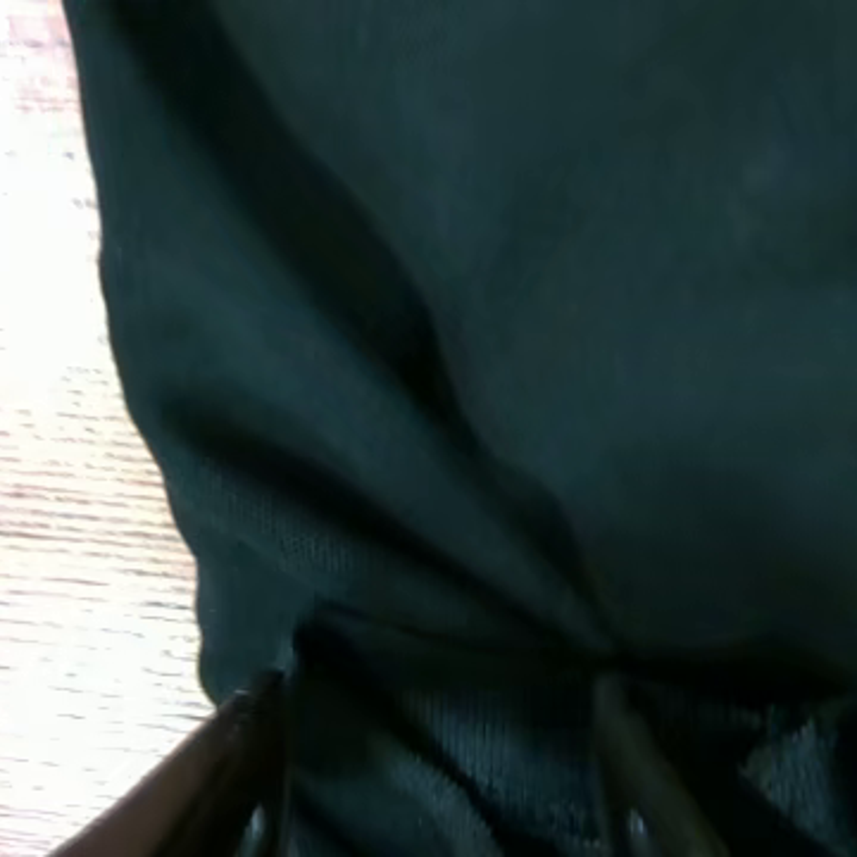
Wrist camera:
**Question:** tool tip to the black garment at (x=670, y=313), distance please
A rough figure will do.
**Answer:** About 0.06m

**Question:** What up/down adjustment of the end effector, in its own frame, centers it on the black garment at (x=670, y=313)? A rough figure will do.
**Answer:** Up 0.04m

